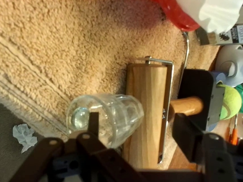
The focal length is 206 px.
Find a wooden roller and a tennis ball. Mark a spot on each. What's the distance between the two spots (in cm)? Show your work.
Wooden roller: at (147, 92), depth ≈ 19.8 cm
Tennis ball: at (230, 102), depth ≈ 34.6 cm
Gap across the image ≈ 17.4 cm
Depth gap = 34.6 - 19.8 = 14.8 cm
Distance = √(gap across the image² + depth gap²) = √(17.4² + 14.8²) = 22.8 cm
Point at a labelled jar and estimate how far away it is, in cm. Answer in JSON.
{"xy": [242, 30], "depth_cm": 27.9}
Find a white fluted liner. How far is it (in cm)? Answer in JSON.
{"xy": [214, 14], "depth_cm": 16.6}
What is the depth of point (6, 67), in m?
0.138
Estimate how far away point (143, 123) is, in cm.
20.5
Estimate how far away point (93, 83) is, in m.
0.191
